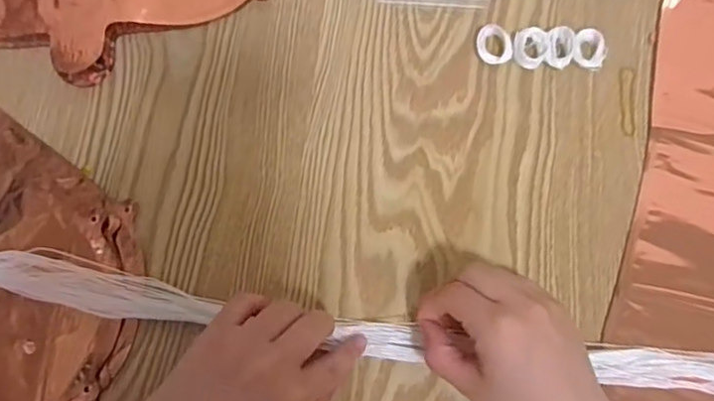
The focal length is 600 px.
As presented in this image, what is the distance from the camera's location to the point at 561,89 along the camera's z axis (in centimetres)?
45.6

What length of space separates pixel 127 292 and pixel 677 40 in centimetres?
43.1

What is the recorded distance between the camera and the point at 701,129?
0.45m

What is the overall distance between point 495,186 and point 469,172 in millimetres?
20

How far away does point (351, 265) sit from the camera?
1.306 ft

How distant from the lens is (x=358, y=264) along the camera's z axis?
0.40 m

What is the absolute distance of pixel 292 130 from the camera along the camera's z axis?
1.400ft

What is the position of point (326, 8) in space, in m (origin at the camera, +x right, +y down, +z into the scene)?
(-0.025, -0.141, 0.463)

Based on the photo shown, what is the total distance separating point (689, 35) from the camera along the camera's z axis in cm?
47.4

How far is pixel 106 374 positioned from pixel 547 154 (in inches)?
13.11

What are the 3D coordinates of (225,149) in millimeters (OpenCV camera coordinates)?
(-93, -35, 419)

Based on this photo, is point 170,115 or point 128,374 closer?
point 128,374

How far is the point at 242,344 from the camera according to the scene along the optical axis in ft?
1.05

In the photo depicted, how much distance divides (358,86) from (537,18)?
0.14 m

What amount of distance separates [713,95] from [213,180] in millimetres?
362

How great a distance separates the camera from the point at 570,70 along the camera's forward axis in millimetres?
461

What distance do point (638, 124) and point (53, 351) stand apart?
42.8 centimetres

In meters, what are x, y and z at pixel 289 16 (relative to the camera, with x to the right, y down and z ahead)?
(-0.052, -0.134, 0.457)

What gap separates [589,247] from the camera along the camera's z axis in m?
0.42

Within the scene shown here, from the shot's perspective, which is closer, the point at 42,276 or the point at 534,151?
the point at 42,276
